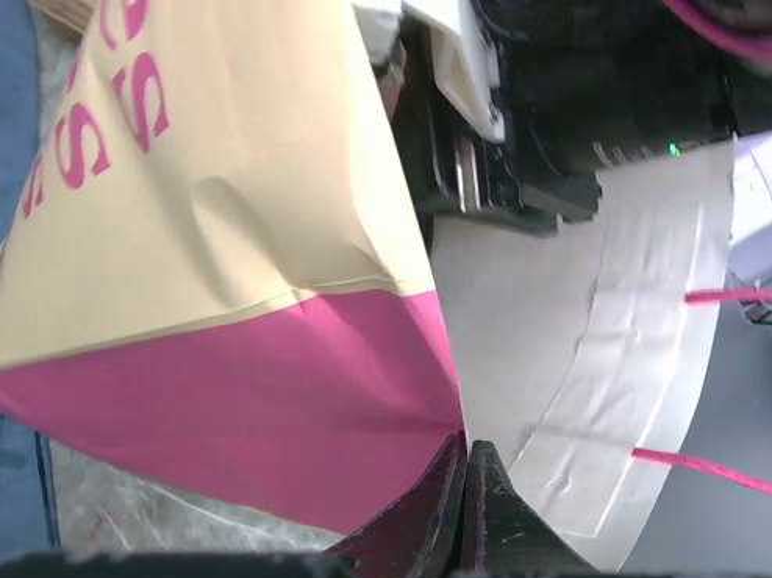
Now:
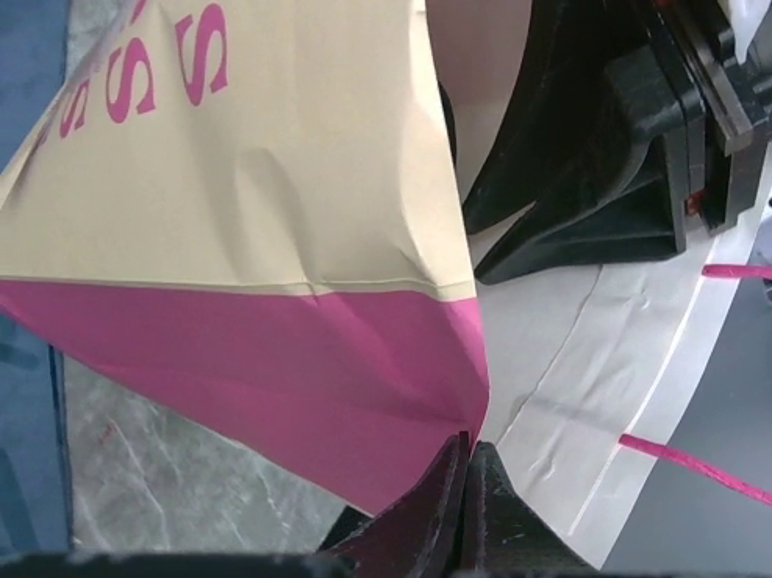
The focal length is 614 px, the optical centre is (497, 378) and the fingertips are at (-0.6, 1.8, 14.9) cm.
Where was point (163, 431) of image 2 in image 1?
[154, 517]
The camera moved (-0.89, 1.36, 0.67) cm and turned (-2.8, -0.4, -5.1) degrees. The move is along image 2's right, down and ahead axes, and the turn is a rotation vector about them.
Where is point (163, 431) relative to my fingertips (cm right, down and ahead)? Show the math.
Same point in image 1: (154, 517)
Lens distortion: small
Corrected for the turn = (154, 517) rotated by (2.8, 0.4, 5.1) degrees = (153, 455)
Parallax in y = 455 - 431 = 24 px
Pixels from centre = 455 - 378 = 77 px
Depth = (focal length · move down - pixels from centre · move ahead) / parallax = (614 · 1.36 - 77 · 0.67) / 24 = (835.04 - 51.59) / 24 = 783.45 / 24 = 32.6 cm
Right of the camera ≈ -18.0 cm
Down from the camera ≈ 2.9 cm
Offset = (right, down, depth) - fingertips = (-18.0, 2.9, 32.6) - (-0.6, 1.8, 14.9) = (-17.4, 1.1, 17.7) cm
Between the fingers? no
